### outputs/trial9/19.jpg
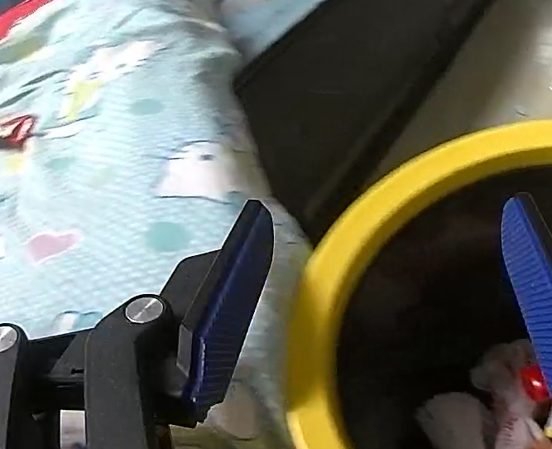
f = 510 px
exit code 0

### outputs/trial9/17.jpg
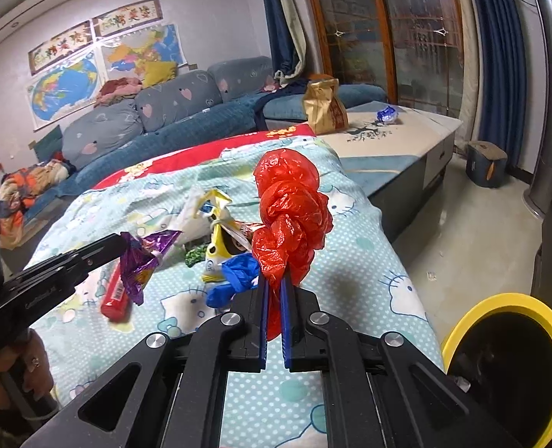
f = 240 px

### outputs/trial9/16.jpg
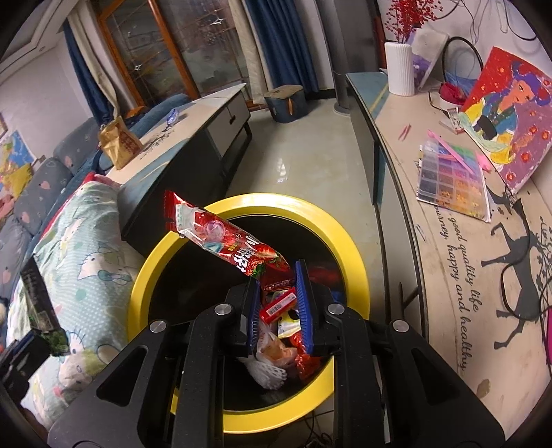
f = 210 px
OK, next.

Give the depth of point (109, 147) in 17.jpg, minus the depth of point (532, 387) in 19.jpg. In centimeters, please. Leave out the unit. 152.4
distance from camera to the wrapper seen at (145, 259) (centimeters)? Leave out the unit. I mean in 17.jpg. 18.5
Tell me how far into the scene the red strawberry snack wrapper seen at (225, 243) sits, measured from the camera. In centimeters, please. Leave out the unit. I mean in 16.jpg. 12.0
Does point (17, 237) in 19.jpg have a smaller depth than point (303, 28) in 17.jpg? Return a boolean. True
